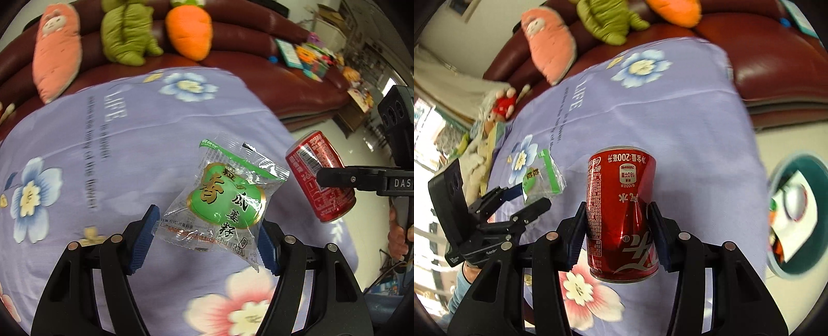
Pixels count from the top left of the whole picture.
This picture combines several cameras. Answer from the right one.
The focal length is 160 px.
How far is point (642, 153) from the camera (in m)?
0.107
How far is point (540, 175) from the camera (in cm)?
17.2
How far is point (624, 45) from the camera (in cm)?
48.6
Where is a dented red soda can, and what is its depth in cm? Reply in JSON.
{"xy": [621, 215], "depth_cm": 9.4}
